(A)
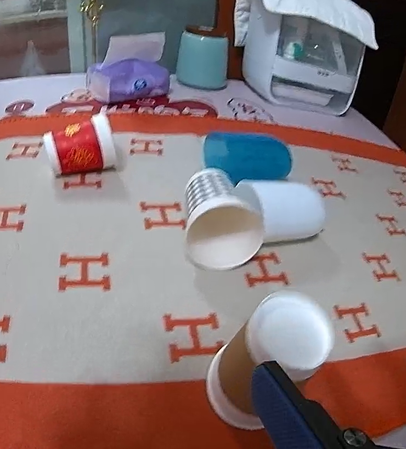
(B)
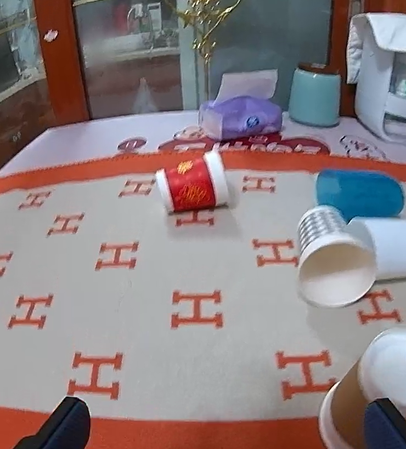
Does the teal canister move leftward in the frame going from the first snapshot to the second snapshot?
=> No
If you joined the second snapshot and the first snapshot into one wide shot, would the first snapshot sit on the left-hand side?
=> No
